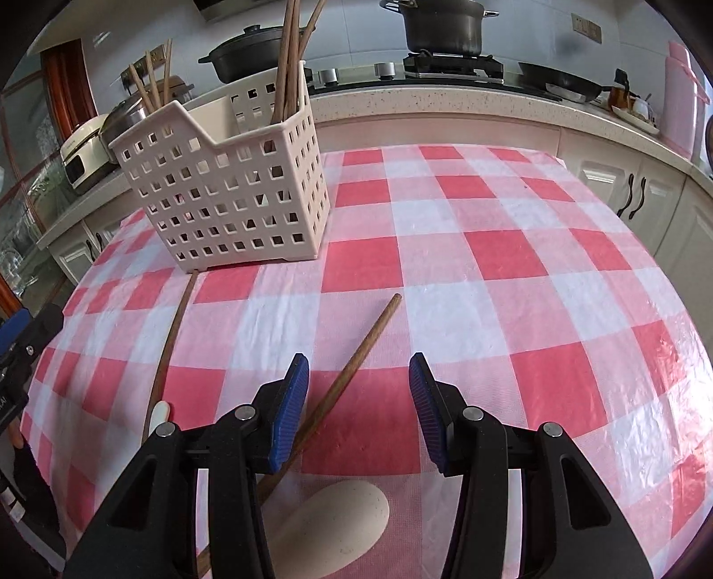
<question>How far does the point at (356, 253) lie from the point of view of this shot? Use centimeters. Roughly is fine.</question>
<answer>Around 21 centimeters.</answer>
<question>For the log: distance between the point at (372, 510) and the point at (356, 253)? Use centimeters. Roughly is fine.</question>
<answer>Around 17 centimeters.</answer>
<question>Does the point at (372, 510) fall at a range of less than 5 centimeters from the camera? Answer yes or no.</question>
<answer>No.</answer>
